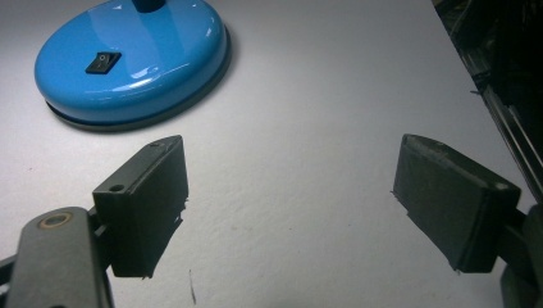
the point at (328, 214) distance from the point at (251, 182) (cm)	4
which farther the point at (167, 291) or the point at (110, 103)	point at (110, 103)
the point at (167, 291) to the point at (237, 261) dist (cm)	3
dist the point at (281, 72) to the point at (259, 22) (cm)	7
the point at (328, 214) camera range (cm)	14
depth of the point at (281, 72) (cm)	20
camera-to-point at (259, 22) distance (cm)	24
